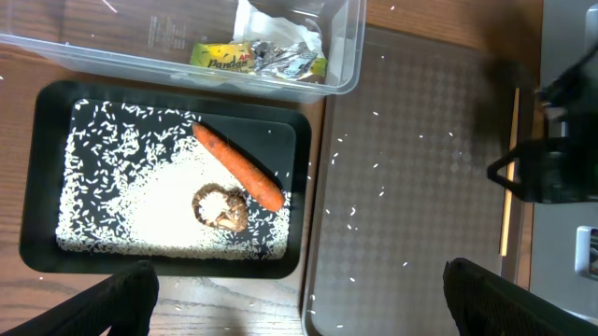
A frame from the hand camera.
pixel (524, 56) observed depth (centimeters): 44.2
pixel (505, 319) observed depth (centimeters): 6.9
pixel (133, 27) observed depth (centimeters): 33.9
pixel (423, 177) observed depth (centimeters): 40.6
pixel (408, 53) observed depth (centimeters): 40.3
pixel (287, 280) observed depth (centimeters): 37.2
